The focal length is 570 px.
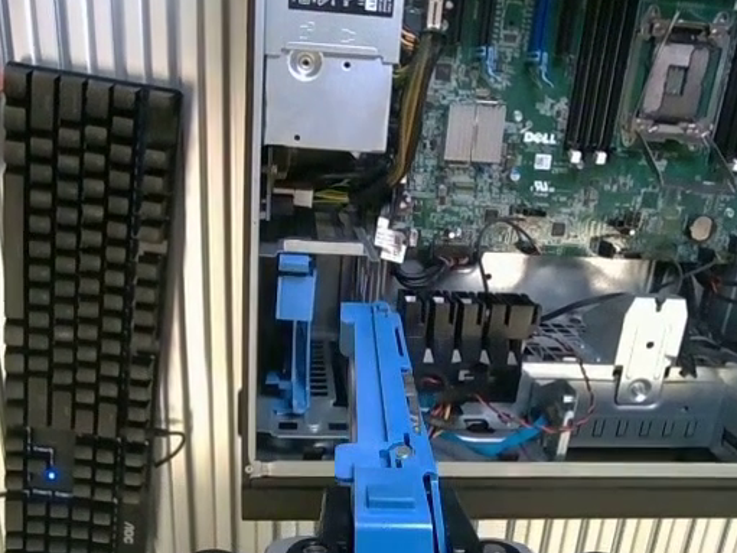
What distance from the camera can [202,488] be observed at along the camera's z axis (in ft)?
1.780

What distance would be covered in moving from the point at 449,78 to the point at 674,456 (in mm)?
343

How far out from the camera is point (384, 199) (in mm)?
397

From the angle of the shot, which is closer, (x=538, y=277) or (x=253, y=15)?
(x=253, y=15)

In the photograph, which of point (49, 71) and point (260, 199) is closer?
point (260, 199)

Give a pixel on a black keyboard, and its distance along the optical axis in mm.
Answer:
(80, 306), 443 mm

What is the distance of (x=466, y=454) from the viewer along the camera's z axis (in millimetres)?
376

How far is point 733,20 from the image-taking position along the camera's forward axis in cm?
44.9

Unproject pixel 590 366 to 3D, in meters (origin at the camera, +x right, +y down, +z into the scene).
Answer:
(0.165, 0.067, 0.428)

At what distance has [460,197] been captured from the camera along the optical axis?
0.464 m

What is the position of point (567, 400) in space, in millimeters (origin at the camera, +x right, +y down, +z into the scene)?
(125, 78, 361)

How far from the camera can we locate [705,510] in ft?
1.261

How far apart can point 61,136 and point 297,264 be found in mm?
228

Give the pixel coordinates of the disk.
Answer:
(388, 436)

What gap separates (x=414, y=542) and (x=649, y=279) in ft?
1.589

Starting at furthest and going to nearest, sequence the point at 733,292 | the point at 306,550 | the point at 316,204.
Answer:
the point at 733,292 → the point at 316,204 → the point at 306,550

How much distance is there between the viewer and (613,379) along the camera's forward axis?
17.00 inches

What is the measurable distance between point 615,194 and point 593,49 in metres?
0.116

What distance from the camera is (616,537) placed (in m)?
0.615
